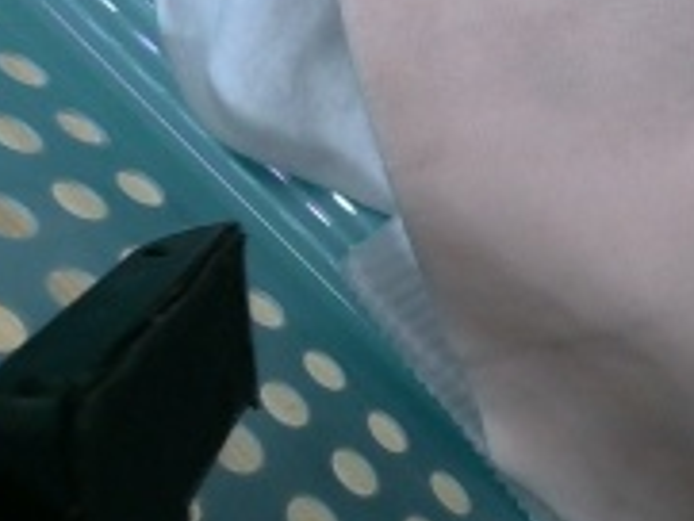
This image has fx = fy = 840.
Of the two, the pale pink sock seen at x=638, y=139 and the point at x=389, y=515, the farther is the point at x=389, y=515.
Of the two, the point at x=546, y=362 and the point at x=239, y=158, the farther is the point at x=239, y=158.
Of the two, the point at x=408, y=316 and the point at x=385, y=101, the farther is the point at x=408, y=316.
